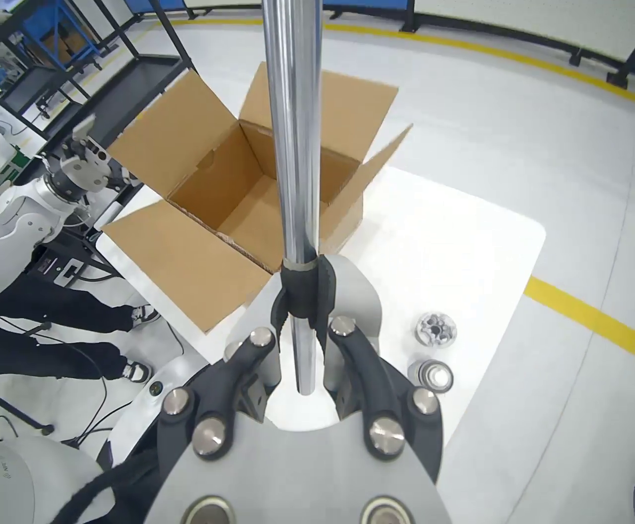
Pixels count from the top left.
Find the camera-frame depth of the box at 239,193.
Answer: approximately 0.606 m
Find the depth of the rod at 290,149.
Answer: approximately 0.081 m
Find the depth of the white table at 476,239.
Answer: approximately 0.462 m
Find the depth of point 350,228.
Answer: approximately 0.498 m
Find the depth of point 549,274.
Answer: approximately 0.964 m
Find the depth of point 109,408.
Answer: approximately 1.133 m
